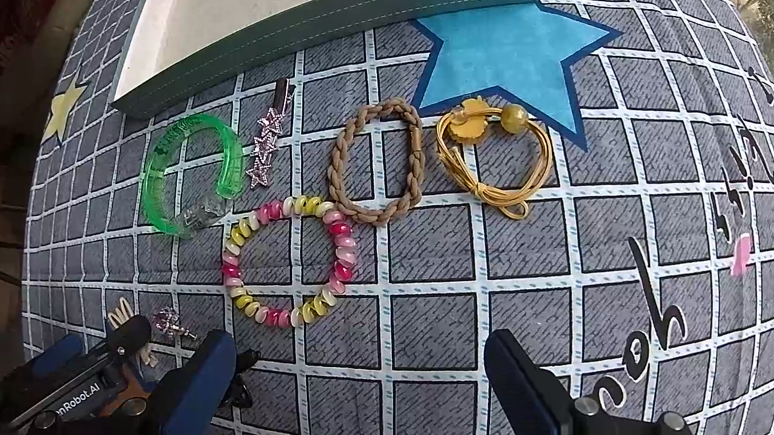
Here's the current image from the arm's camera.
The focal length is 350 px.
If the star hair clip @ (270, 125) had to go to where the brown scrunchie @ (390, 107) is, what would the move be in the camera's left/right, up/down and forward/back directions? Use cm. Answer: 6.2 cm to the right, 0.2 cm up and 1.9 cm back.
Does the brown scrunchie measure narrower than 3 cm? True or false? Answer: False.
